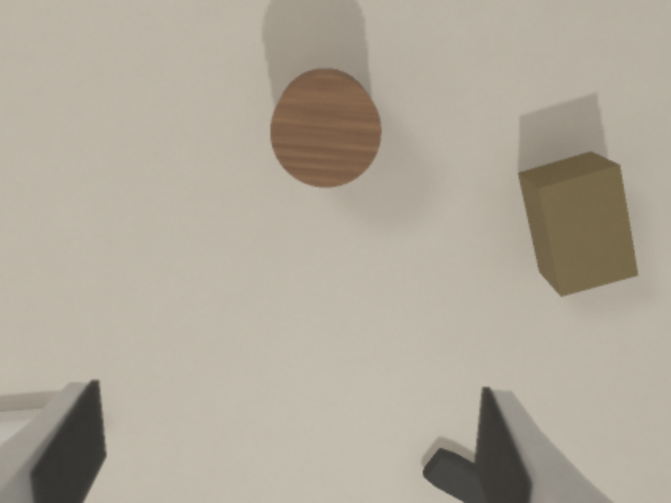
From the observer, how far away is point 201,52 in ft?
0.76

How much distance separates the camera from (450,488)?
0.28 meters

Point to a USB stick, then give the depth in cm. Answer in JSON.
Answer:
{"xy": [456, 478], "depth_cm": 27.4}

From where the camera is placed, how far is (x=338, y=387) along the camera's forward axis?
0.884ft

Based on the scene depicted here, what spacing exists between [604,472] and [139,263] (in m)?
0.20

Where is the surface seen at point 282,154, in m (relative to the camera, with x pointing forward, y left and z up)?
(0.209, 0.016, 0.028)

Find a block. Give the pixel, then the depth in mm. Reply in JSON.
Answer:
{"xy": [579, 222], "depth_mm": 226}

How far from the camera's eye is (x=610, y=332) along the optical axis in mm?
265

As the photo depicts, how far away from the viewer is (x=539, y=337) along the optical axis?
26.5 centimetres

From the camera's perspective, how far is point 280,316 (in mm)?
260

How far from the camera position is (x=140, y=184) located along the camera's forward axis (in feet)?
0.80

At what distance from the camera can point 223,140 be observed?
0.789ft

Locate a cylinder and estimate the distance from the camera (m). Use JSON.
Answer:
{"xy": [326, 128], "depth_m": 0.207}

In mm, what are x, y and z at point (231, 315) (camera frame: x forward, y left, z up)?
(260, 38, -23)
